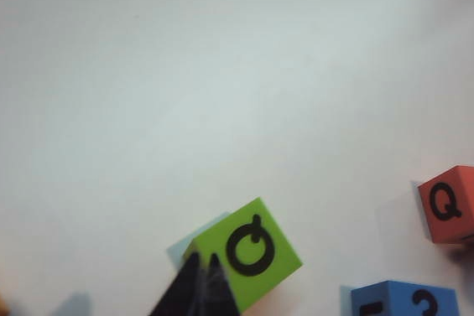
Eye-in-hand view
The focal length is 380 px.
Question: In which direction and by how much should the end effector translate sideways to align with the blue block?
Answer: right: 102 millimetres

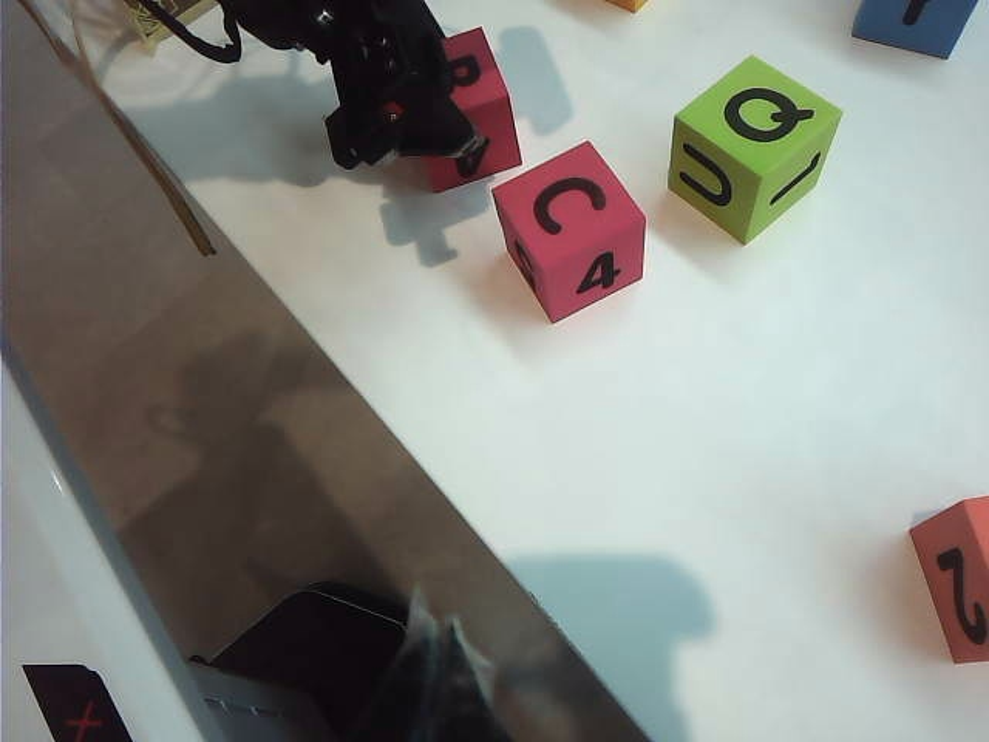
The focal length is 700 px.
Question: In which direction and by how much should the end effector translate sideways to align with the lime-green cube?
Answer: right: 112 millimetres

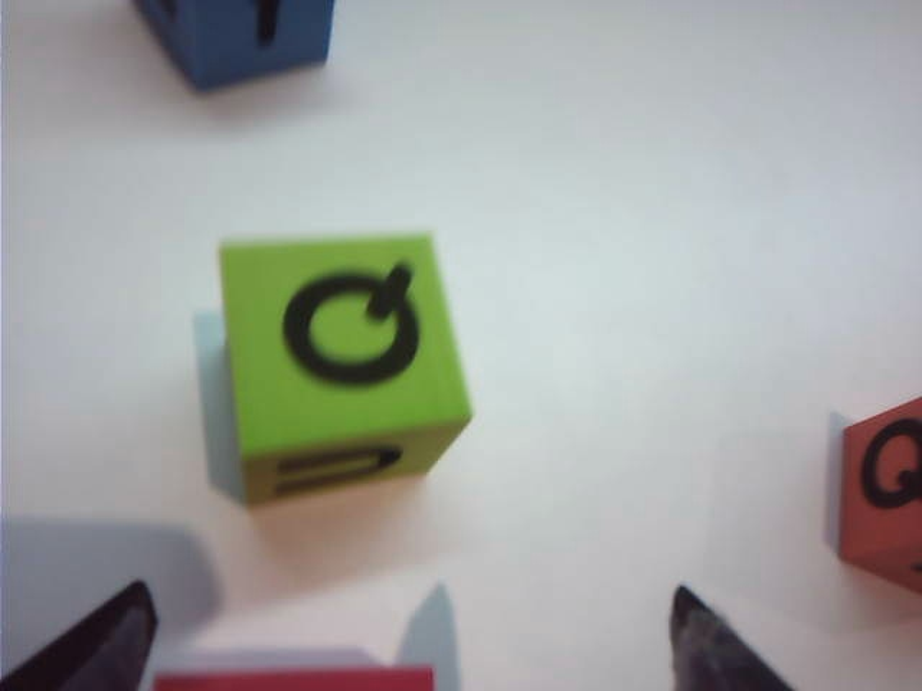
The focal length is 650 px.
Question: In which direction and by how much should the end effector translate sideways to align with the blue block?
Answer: left: 73 millimetres

